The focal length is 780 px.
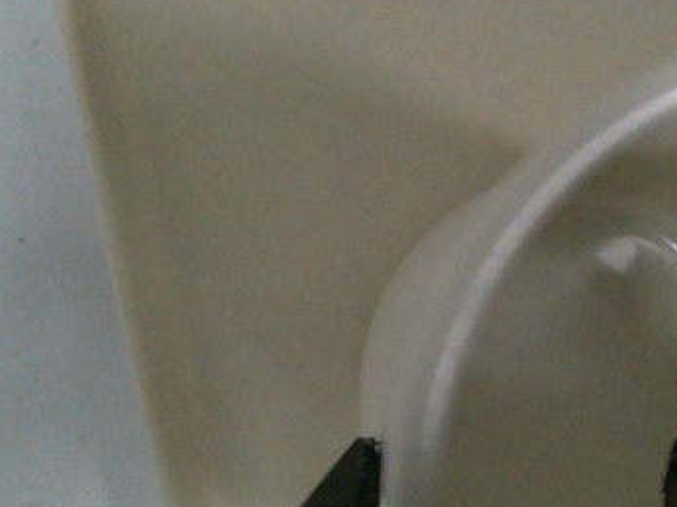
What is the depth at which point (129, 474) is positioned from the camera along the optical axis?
157mm

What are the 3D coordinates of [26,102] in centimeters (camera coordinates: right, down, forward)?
(-6.0, -2.9, 16.1)

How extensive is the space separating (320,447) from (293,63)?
0.251ft

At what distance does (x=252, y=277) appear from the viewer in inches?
6.16

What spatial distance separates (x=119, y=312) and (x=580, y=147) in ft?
0.351

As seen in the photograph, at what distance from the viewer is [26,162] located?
0.527 feet

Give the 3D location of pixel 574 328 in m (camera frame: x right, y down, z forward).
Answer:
(0.046, 0.015, 0.148)

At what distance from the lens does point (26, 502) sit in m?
0.158

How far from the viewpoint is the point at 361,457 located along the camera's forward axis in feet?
0.299

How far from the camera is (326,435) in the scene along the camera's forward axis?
15.5cm

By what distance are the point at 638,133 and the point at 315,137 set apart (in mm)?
88

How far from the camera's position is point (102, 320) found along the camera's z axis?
15.9 centimetres

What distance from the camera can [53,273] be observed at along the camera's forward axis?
159mm

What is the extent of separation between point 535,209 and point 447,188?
78mm

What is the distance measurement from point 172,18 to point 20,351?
72 mm

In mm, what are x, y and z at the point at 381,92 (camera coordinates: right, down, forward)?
(9, -32, 158)

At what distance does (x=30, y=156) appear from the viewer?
0.527ft
